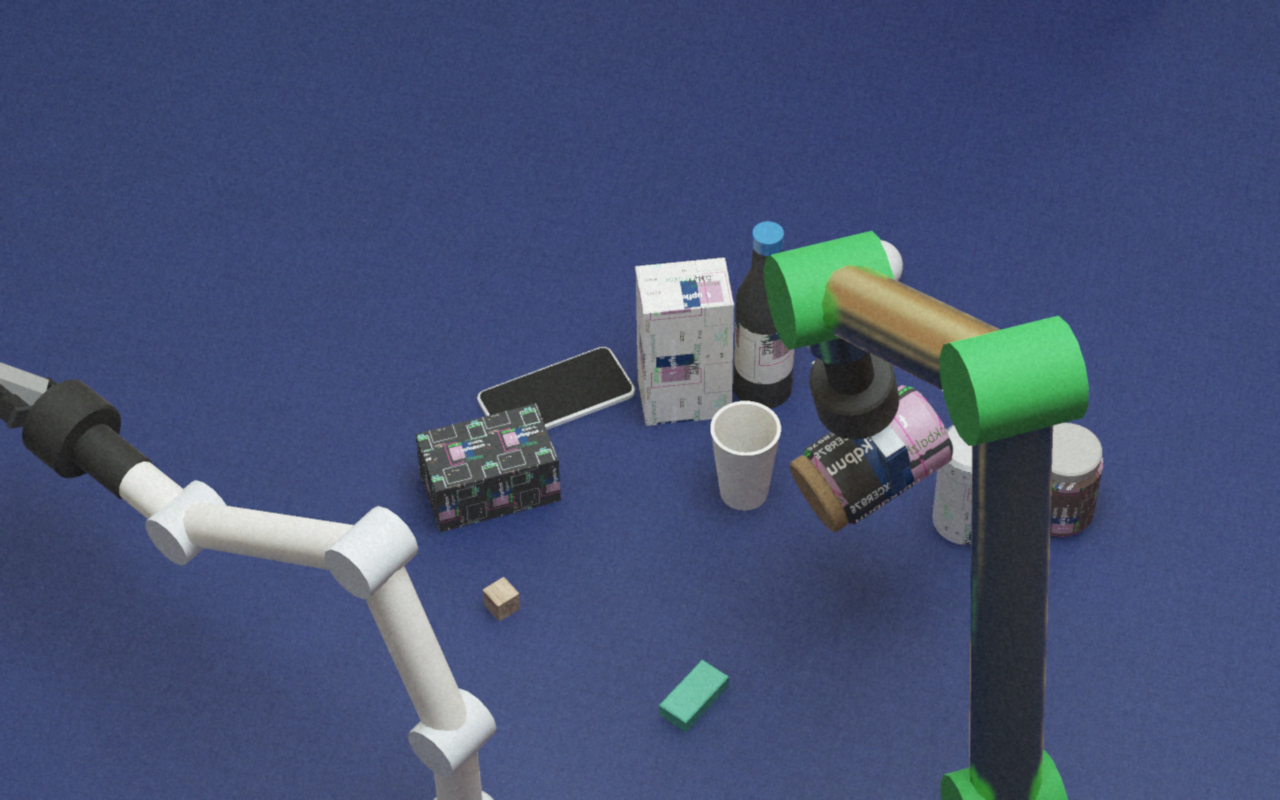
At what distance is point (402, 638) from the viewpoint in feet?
7.509

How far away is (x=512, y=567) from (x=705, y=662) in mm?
227

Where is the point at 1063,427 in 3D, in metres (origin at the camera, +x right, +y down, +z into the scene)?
(0.412, 0.027, 2.685)

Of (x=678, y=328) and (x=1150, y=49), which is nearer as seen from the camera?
(x=678, y=328)

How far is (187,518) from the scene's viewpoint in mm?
2426

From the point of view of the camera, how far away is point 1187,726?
257.9 cm

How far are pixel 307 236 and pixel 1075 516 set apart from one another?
2.932 feet

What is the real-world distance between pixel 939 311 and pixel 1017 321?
0.812m

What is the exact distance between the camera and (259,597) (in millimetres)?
2689

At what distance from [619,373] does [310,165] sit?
1.539 feet

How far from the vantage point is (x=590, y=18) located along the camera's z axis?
10.574 feet

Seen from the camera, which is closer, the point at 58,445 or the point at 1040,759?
the point at 1040,759

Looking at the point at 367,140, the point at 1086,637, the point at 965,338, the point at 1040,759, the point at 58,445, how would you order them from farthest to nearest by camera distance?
the point at 367,140 > the point at 1086,637 > the point at 58,445 > the point at 1040,759 > the point at 965,338

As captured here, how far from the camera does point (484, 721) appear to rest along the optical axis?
2370 millimetres

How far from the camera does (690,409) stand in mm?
2811

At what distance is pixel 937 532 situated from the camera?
273.0 centimetres

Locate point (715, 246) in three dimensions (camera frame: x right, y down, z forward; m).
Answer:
(0.082, -0.166, 2.984)
